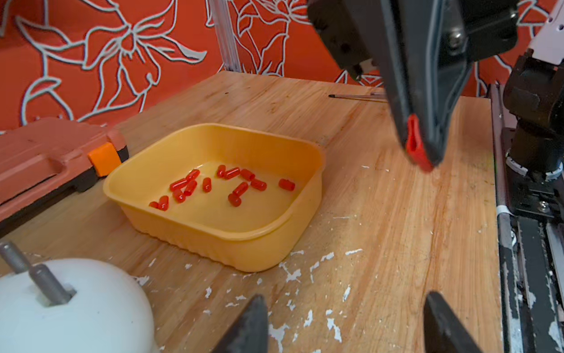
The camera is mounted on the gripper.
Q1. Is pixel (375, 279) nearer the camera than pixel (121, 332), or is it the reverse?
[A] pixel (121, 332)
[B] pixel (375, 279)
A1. [A]

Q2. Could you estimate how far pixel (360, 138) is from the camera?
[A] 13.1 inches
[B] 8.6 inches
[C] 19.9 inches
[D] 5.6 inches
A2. [C]

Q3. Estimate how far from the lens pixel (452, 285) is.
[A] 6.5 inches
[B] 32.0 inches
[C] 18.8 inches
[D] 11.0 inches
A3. [D]

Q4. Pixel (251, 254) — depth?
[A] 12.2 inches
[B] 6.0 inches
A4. [A]

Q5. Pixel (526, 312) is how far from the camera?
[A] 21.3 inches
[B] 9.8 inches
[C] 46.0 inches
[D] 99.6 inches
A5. [B]

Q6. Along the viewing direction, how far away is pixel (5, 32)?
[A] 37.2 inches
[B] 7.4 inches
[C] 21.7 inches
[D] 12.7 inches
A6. [C]

